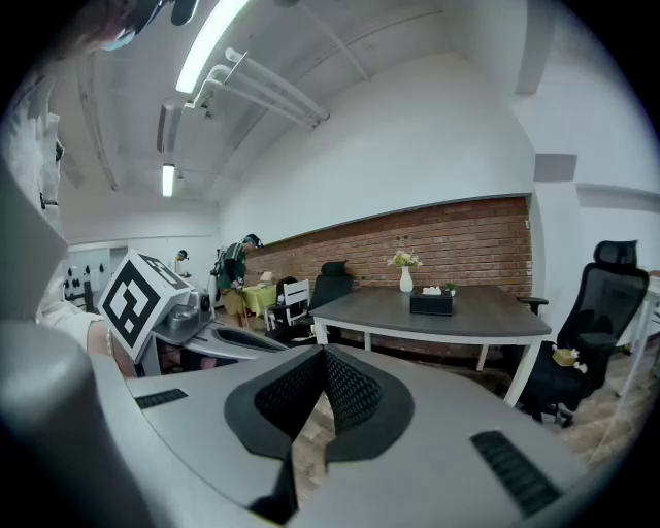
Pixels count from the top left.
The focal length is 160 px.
**What is the Euclidean distance between the surface at column 335, row 268 and the surface at column 229, row 157? Tell me briefly.**
~9.2 ft

**Which object has the greater depth, the surface at column 200, row 261 or the surface at column 335, row 268? Tell me briefly.**
The surface at column 200, row 261 is the more distant one.

**the surface at column 308, row 289 further than 10 ft from cam
Write 1 for yes and 0 for no.**
0

**What is the true 3D distance from the surface at column 187, row 235 to the surface at column 200, row 261? Tell me briefly.**
I get 2.5 ft.

**Need the farther of the surface at column 410, row 336 and the surface at column 229, row 157 from the camera. Tell me briefly.**
The surface at column 229, row 157 is the farther one.

